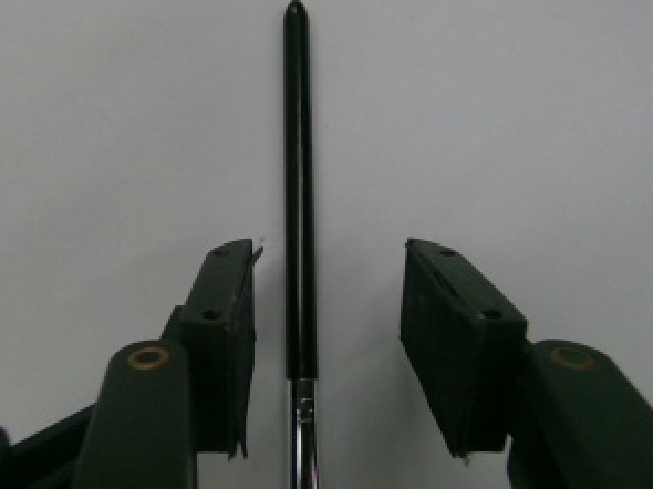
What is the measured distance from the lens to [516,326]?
0.070 m

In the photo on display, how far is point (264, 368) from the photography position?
4.50 inches

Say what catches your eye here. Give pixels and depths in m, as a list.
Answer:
- black brush (297, 186): 0.121 m

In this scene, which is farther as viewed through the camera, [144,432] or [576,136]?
[576,136]

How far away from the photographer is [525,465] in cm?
7.0

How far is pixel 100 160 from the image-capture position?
127 millimetres

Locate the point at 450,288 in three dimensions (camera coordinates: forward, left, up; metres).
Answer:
(0.079, -0.020, -0.007)

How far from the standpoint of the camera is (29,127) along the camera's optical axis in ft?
0.424

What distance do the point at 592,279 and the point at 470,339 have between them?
0.065 metres

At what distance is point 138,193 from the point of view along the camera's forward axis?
125 mm

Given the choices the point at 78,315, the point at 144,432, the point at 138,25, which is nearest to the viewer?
the point at 144,432

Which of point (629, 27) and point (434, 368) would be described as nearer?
point (434, 368)

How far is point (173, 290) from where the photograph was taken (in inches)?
4.67

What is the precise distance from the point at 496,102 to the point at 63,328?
127mm

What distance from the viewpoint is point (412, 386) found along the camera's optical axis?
0.375ft

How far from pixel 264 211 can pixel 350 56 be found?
0.166 ft

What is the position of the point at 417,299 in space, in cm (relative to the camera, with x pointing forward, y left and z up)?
(9.0, -1.6, -1.0)

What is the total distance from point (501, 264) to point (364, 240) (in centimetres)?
3.4
